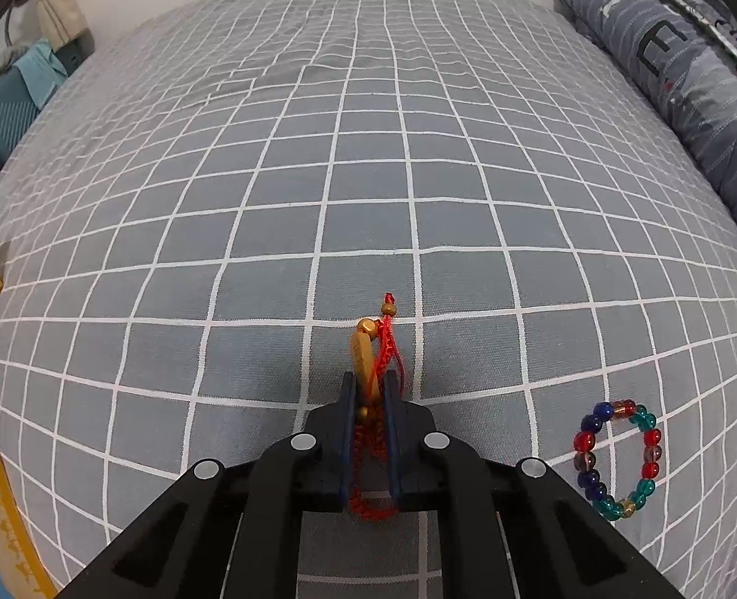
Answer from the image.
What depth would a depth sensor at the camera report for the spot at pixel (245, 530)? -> 4.4 cm
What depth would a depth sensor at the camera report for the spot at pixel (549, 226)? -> 16.6 cm
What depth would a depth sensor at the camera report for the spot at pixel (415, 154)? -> 19.5 cm
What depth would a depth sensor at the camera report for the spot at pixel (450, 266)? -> 15.0 cm
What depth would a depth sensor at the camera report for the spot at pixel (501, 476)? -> 6.5 cm
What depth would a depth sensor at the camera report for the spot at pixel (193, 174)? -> 18.7 cm
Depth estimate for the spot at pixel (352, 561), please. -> 8.6 cm
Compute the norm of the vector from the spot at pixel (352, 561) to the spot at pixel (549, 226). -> 20.2 cm
